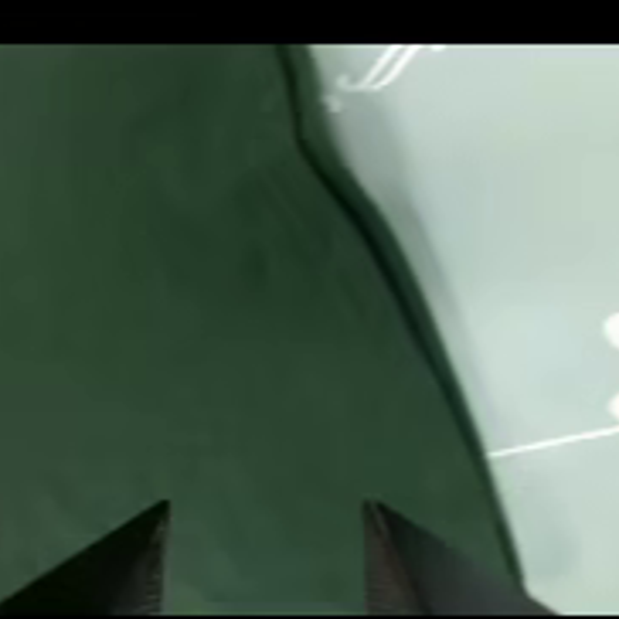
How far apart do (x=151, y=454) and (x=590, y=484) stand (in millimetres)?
164

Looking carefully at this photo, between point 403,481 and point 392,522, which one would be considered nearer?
point 392,522

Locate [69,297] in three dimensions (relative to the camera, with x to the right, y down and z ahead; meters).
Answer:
(-0.096, -0.005, 0.308)

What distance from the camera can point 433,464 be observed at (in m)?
0.254

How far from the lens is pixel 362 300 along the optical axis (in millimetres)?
254

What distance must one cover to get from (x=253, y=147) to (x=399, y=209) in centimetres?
5.5

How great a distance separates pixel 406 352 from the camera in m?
0.250

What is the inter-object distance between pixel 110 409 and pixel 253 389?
7.0 centimetres

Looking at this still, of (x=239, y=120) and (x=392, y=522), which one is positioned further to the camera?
(x=239, y=120)

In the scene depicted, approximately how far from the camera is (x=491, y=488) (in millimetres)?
246

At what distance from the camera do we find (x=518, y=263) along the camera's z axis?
22.7 cm

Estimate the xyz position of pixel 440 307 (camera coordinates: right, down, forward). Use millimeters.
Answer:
(40, 0, 242)

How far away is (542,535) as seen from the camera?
240 mm

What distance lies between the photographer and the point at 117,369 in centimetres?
30.4

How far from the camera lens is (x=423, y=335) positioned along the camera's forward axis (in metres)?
0.246

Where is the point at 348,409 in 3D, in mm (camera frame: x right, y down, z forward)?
(13, 34, 264)

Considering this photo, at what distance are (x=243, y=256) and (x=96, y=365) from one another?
0.274 feet

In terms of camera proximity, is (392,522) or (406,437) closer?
(392,522)

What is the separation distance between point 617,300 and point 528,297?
2.3 cm

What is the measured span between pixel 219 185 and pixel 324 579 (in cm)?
14.9

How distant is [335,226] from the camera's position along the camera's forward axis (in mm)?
253
